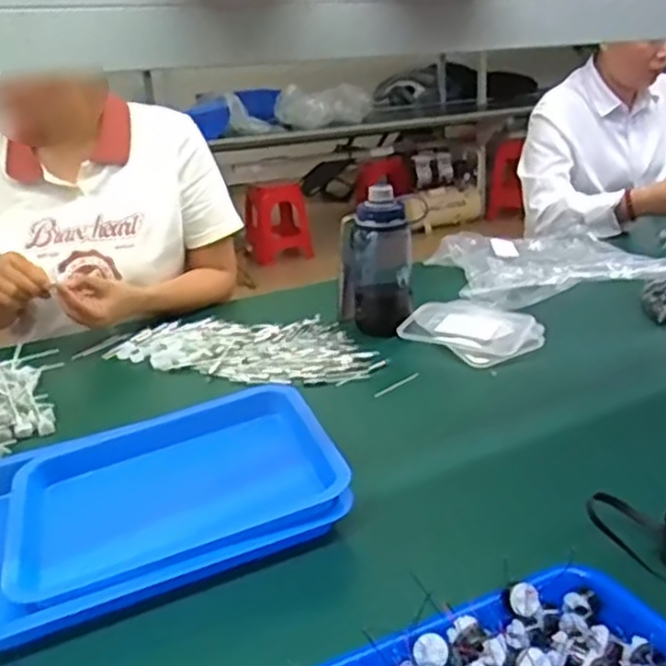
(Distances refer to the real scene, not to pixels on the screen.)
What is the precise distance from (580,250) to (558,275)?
342mm

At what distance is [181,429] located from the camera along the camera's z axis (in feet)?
2.538

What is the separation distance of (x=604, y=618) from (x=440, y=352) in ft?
1.711

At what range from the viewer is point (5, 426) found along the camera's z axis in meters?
0.841

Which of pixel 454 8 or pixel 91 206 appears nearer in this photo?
pixel 454 8

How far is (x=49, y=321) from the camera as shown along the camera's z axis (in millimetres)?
1207

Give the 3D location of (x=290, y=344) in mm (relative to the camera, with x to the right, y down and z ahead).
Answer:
(-60, 16, 1046)

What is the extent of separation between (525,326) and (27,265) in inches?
27.93

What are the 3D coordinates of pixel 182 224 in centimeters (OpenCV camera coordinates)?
(-24.9, -18.0, 122.0)

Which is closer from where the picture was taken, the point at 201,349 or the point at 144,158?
the point at 201,349

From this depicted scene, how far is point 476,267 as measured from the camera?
1.228m

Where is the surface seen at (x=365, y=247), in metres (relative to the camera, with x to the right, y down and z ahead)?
(0.047, -0.126, 1.081)

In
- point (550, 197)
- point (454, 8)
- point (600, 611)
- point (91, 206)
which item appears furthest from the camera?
point (550, 197)

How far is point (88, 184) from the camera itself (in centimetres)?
118.9

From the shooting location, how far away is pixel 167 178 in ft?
3.926

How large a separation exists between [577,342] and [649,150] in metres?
0.933

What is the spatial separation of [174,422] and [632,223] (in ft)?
3.890

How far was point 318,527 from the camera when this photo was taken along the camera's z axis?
2.063 feet

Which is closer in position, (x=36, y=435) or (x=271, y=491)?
(x=271, y=491)

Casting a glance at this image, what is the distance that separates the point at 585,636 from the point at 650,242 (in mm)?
1267

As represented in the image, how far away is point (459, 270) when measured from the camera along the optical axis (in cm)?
126.3

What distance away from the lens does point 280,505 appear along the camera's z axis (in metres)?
0.659

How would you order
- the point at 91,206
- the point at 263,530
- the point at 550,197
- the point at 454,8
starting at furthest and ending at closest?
1. the point at 550,197
2. the point at 91,206
3. the point at 263,530
4. the point at 454,8
